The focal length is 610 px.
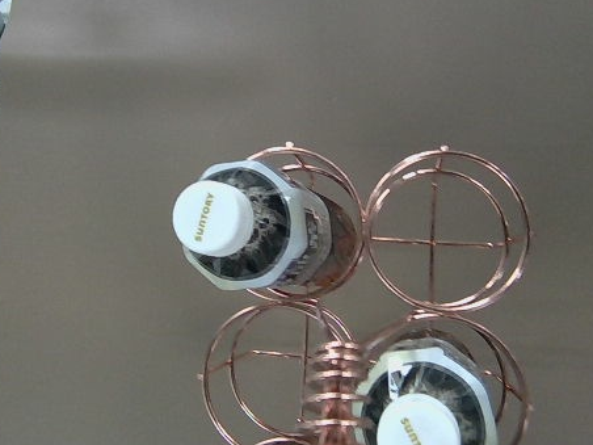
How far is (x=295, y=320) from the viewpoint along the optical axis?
0.560 m

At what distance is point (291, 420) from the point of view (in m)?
0.551

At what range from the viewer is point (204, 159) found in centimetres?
58.7

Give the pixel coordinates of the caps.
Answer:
(218,215)

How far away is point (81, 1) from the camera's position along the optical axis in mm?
621

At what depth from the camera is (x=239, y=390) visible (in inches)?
22.09

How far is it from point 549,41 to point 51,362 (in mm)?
554

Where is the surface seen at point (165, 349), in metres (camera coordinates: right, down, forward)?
(-0.123, 0.120, 0.574)

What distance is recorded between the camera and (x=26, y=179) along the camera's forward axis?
61.0 centimetres

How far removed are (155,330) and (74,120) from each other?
0.227 meters

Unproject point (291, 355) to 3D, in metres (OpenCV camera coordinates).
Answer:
(-0.004, 0.120, 0.556)

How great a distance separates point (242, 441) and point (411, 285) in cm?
20.9

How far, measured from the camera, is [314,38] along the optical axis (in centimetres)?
58.4

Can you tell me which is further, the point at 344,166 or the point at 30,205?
the point at 30,205

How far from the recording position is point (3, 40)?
62.7cm

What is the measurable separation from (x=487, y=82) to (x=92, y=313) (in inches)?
16.91
